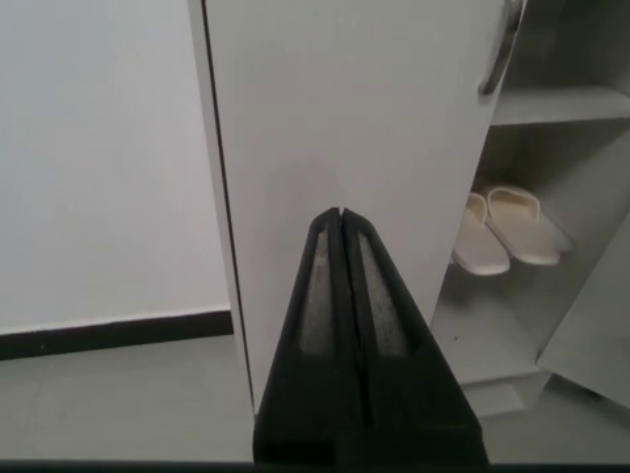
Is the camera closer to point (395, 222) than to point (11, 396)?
yes
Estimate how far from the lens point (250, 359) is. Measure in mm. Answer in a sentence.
I'd estimate 581 mm.
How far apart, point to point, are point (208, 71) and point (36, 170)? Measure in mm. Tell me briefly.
Just about 515 mm.
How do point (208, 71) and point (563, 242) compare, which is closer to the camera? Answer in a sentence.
The closer one is point (208, 71).
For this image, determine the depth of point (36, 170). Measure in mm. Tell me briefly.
Approximately 693 mm.
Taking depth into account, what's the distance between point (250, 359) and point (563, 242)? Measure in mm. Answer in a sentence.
The distance is about 536 mm.
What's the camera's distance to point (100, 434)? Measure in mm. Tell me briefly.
Roughly 830 mm from the viewpoint.
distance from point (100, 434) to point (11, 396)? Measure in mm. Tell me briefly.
approx 224 mm
